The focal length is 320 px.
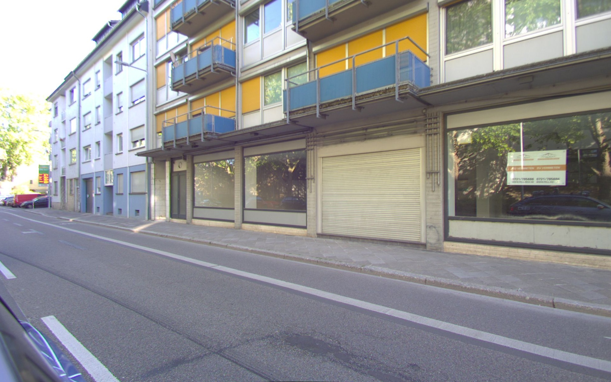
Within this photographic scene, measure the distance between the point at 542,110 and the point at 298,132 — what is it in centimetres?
662

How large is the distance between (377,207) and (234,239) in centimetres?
485

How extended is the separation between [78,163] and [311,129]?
28022 mm

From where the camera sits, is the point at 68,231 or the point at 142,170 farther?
the point at 142,170

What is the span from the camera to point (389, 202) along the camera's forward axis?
8.81m

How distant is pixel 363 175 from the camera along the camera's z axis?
9.36m

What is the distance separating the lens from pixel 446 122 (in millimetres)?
7787

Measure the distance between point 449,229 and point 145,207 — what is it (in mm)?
17307

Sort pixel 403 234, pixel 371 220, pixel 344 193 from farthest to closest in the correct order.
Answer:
pixel 344 193 → pixel 371 220 → pixel 403 234

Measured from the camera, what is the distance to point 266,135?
11769 mm

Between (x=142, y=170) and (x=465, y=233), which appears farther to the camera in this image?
(x=142, y=170)

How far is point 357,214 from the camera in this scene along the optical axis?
9.48 metres

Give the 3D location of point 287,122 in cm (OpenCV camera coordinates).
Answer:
(-42, -208, 998)

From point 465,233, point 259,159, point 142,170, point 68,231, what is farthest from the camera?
point 142,170

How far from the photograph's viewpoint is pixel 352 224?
31.4 ft

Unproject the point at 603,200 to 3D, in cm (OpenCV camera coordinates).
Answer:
(1529, 53, 1602)

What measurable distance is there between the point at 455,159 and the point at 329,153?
3.66 metres

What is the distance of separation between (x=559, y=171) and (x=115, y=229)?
17.8 meters

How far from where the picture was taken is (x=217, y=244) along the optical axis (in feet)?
33.0

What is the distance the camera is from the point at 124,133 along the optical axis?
2160 centimetres

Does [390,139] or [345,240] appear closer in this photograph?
[390,139]

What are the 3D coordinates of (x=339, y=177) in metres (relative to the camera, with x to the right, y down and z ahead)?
(1.21, -0.38, 9.93)

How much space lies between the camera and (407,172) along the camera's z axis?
848cm
